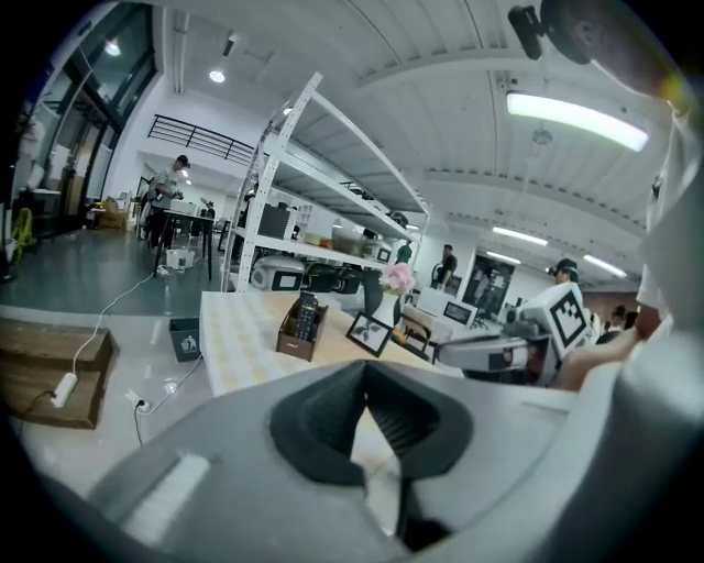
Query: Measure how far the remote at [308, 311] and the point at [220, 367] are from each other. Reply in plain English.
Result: Taking depth into account, the remote at [308, 311] and the point at [220, 367] are 26 centimetres apart.
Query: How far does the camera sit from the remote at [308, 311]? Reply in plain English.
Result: The remote at [308, 311] has a depth from the camera of 44 centimetres.
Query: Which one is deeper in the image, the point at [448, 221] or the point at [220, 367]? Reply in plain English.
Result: Between the point at [448, 221] and the point at [220, 367], the one that lies farther from the camera is the point at [448, 221].
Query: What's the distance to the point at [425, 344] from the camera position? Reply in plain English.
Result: The photo places the point at [425, 344] at a depth of 130 centimetres.
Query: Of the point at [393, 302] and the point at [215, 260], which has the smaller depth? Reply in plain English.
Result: Of the point at [393, 302] and the point at [215, 260], the shallower in depth is the point at [393, 302].
